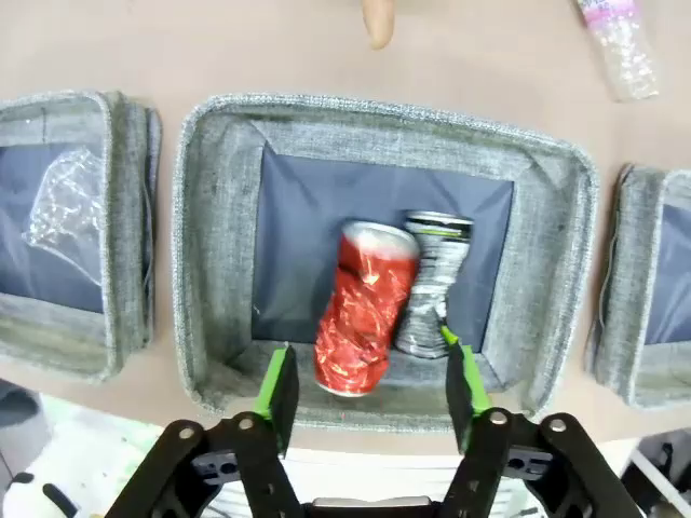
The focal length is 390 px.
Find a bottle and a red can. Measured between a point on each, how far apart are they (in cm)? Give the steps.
Bottle: at (618, 44), depth ≈ 25.3 cm
Red can: at (362, 308), depth ≈ 25.9 cm
Difference across the image ≈ 32.9 cm
Depth difference = 25.9 - 25.3 = 0.6 cm
Total distance = √(difference across the image² + depth difference²) = √(32.9² + 0.6²) = 32.9 cm
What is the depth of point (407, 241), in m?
0.258
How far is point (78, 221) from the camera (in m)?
0.272
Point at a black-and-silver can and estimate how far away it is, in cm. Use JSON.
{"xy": [431, 283], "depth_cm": 27.9}
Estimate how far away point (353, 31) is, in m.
0.281
